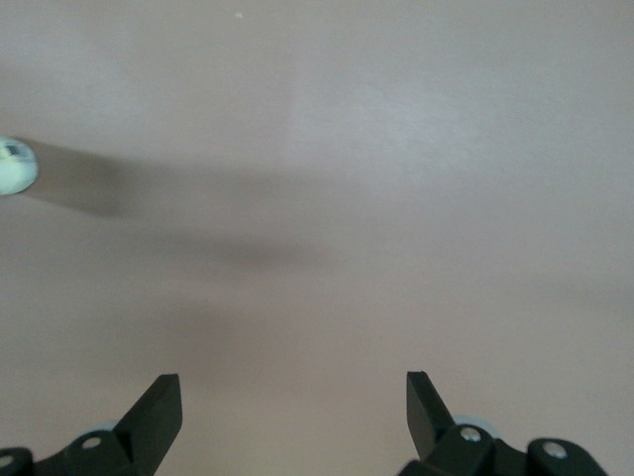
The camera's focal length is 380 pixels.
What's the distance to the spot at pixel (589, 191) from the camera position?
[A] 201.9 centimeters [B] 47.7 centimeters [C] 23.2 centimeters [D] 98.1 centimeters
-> B
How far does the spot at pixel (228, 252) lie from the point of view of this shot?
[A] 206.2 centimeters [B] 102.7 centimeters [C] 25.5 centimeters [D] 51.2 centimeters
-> D
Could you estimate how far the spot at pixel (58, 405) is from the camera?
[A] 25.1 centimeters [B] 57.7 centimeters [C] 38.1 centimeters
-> B
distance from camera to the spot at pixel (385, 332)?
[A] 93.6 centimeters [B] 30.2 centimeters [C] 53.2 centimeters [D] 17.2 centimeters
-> C
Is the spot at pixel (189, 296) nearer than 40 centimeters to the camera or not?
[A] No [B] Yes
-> A
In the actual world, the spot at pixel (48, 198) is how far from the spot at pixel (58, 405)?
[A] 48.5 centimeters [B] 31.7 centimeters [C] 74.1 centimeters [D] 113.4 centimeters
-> B
